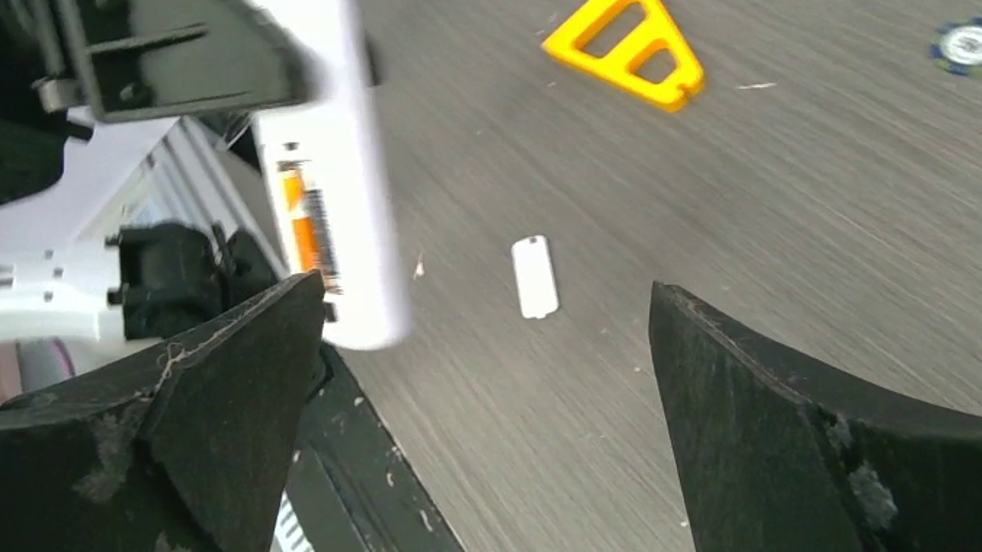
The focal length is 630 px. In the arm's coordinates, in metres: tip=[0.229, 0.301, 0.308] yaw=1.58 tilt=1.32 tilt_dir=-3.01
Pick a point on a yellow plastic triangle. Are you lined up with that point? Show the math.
Yellow plastic triangle: at (657, 37)
Spot straight below the gripper: (693, 418)
Gap right in the picture ≈ 0.011 m (measured in the arm's xy plane; from this camera angle, the point appears left of the landing spot)
Gap up in the picture ≈ 0.273 m
Picture right, in the arm's axes = (cos(yaw), sin(yaw)) = (cos(1.58), sin(1.58)) = (-0.009, 1.000)
Picture up, in the arm's axes = (-sin(yaw), cos(yaw)) = (-1.000, -0.009)
Move = gap right × picture right + gap up × picture up = 0.011 × (-0.009, 1.000) + 0.273 × (-1.000, -0.009) = (-0.273, 0.009) m
New position = tip + move = (0.229, 0.301) + (-0.273, 0.009) = (-0.044, 0.310) m
Length of the move = √((-0.273)² + 0.009²) = 0.273 m
Lined up (within 0.02 m)? 0.273 ≥ 0.02, so no
